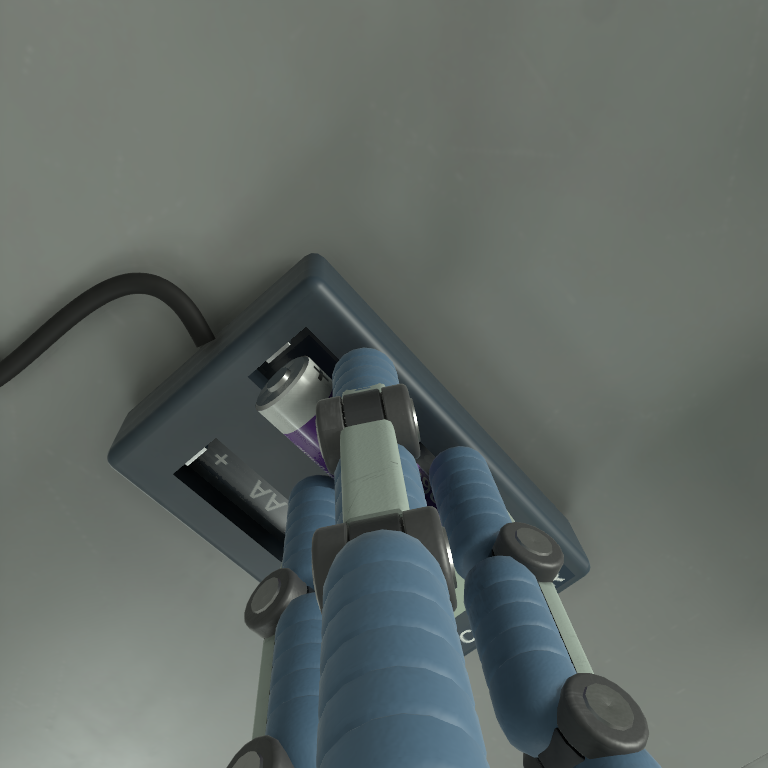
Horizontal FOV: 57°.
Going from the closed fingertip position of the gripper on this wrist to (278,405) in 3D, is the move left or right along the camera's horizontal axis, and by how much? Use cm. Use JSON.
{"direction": "left", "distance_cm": 2.5}

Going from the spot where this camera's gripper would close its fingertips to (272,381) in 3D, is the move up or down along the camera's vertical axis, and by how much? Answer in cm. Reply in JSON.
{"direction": "up", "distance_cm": 2.3}

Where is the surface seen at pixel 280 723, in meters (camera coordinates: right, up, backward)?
(-0.018, -0.058, -0.122)

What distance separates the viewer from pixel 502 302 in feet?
0.720

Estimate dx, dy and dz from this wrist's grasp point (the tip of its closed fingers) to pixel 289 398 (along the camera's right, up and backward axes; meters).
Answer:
(-0.022, 0.019, 0.006)

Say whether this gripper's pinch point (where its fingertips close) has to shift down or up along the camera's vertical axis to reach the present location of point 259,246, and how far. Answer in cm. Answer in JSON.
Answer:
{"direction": "up", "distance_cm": 6.2}

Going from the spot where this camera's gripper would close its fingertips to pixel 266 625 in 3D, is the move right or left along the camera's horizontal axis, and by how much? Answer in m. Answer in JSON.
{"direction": "left", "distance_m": 0.025}

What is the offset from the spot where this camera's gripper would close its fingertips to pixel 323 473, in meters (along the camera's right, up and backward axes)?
(-0.018, -0.003, -0.031)

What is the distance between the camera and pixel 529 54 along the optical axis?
0.622ft

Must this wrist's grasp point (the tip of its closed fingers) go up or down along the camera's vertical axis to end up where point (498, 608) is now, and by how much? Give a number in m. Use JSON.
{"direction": "down", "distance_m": 0.020}

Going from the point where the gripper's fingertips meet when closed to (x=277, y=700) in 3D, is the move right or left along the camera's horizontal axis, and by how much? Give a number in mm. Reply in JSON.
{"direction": "left", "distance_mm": 19}

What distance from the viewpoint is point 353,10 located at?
182 millimetres

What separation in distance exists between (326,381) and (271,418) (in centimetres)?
1.6

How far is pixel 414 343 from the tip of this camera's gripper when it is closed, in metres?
0.061

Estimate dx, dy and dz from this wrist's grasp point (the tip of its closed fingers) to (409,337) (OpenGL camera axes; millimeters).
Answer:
(8, 37, -48)

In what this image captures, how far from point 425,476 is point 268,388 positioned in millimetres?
49

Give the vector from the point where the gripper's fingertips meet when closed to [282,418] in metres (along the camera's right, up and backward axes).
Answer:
(-0.024, 0.014, 0.004)

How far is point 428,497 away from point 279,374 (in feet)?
0.167

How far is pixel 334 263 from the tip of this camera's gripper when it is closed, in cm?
6.9

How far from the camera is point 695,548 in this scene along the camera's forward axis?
269 millimetres
